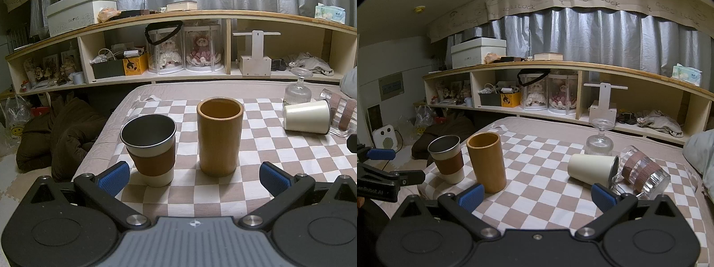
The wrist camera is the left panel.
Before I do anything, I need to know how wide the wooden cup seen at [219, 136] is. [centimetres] 6.6 cm
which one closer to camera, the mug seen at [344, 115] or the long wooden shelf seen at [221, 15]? the mug
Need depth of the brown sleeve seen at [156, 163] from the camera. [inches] 11.0 in
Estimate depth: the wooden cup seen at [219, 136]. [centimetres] 28.4 cm
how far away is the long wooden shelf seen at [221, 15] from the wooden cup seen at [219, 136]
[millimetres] 625 mm
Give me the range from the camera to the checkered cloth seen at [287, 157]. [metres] 0.356 m
